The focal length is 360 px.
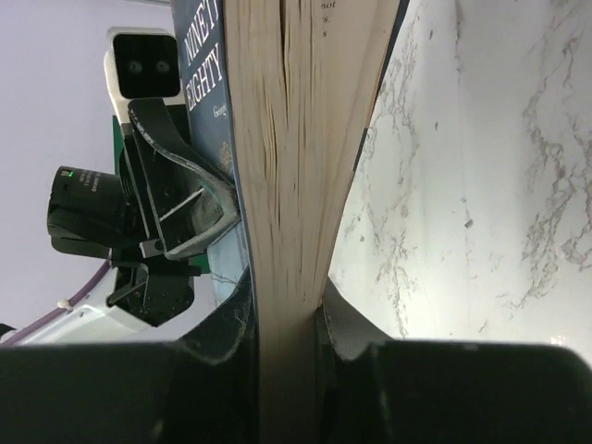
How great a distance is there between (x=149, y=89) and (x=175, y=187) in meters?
0.083

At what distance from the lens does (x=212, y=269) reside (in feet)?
0.717

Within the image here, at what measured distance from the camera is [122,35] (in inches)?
8.95

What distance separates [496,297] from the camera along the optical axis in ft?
0.816

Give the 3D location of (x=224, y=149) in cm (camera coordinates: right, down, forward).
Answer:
(-3.1, -3.3, 16.2)

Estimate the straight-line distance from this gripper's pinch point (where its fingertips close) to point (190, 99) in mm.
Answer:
111

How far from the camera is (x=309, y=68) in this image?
81mm

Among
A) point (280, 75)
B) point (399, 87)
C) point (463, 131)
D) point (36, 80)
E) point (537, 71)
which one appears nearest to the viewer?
point (280, 75)

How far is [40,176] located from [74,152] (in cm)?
8.2

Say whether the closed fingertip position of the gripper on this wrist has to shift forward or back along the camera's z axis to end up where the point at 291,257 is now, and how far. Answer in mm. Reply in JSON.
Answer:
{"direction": "back", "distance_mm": 57}

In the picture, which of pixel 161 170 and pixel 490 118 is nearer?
pixel 161 170

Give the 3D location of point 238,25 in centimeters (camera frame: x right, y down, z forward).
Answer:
(-1.2, -4.2, 7.6)

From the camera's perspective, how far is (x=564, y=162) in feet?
0.659

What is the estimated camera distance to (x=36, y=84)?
0.741m

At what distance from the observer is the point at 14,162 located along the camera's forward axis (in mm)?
728

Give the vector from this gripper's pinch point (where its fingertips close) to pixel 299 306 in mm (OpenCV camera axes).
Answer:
(3, 1, -54)

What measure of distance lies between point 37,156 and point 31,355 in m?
0.882

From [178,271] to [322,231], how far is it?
0.255 meters

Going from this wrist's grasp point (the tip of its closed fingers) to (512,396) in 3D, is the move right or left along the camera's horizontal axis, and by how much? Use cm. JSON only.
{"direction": "right", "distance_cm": 2.1}

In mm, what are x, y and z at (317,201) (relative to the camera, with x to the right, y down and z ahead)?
(6, -5, 90)

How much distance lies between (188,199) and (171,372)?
16.9 cm

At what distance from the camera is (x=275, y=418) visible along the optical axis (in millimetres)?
97

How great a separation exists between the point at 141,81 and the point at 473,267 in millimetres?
272

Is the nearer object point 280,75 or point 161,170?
point 280,75

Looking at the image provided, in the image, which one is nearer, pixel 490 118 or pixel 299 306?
pixel 299 306

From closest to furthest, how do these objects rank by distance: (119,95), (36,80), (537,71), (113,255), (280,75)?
(280,75)
(537,71)
(119,95)
(113,255)
(36,80)

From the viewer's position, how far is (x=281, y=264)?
0.091 m
